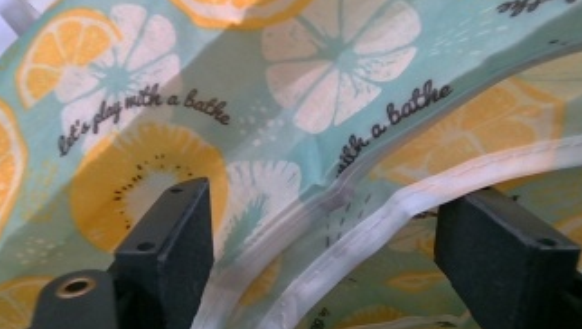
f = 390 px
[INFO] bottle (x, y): Not found.
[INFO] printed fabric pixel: (x=315, y=75)
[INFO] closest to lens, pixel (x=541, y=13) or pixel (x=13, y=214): Pixel (x=541, y=13).
